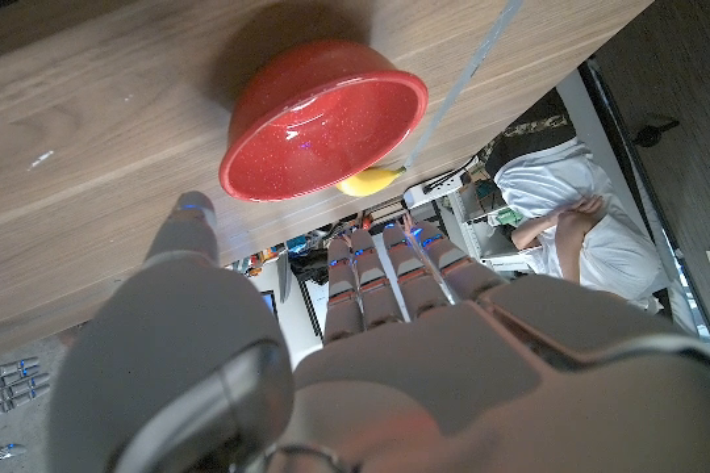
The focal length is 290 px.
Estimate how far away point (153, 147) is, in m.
0.235
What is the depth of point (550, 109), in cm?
118.8
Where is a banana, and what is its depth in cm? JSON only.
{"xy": [374, 181], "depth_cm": 47.2}
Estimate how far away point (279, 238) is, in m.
0.797
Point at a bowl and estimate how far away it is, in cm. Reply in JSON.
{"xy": [320, 118], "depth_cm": 27.4}
